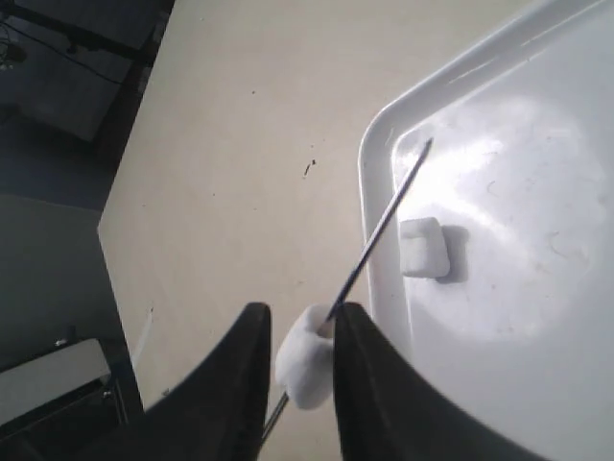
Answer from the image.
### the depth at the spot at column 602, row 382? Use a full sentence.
The spot at column 602, row 382 is at a depth of 151mm.

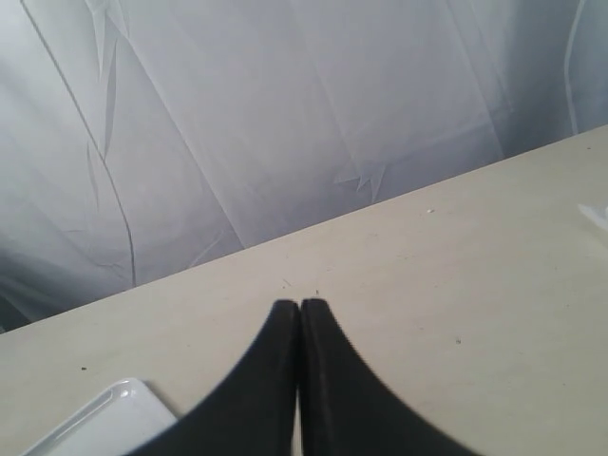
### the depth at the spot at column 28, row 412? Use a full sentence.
The spot at column 28, row 412 is at a depth of 546mm.

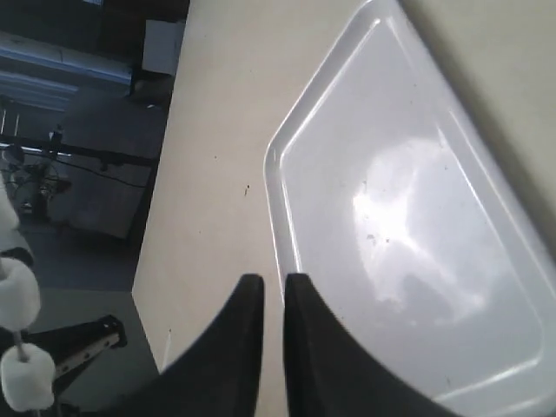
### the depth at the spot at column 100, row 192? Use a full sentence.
The spot at column 100, row 192 is at a depth of 1753mm.

